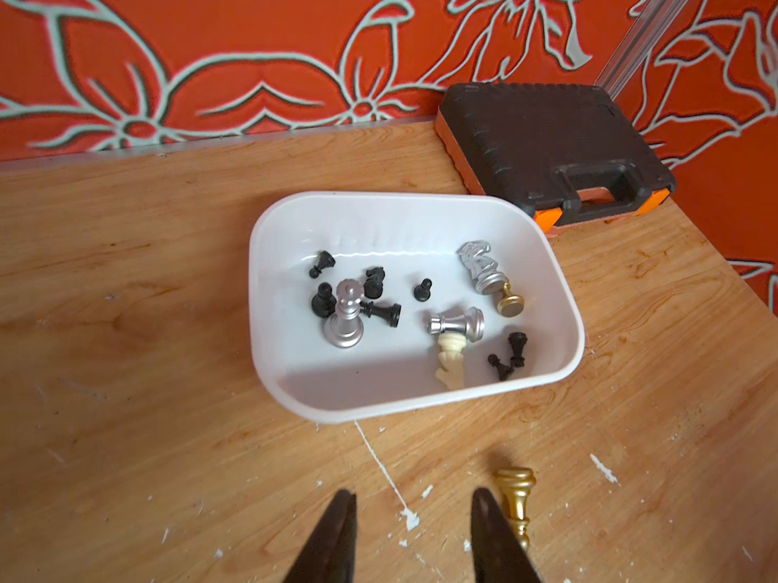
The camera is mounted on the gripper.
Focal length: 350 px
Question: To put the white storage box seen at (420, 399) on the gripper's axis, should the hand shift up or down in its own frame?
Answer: down

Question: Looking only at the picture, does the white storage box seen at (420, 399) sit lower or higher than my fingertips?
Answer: higher

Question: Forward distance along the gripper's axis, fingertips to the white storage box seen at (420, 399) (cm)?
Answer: ~10.9 cm

